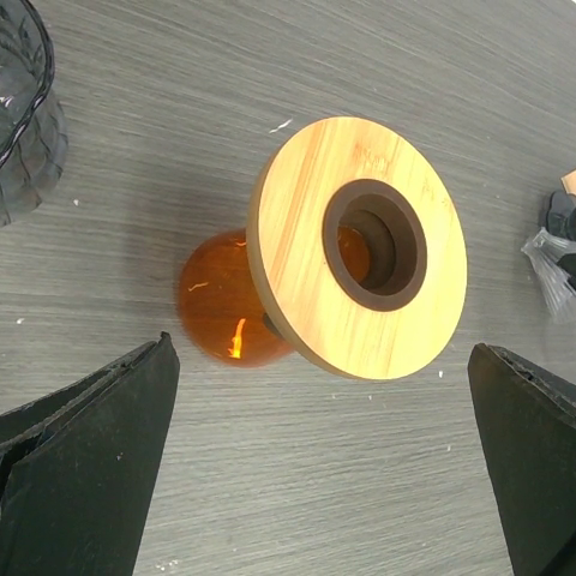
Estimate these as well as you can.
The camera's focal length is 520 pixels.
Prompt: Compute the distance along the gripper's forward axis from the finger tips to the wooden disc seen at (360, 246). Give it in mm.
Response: 101 millimeters

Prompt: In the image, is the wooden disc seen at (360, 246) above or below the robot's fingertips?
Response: above

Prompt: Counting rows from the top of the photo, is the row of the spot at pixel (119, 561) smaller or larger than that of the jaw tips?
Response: larger

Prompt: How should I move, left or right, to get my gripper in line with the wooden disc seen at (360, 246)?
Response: right

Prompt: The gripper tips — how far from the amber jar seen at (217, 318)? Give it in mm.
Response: 155 millimeters

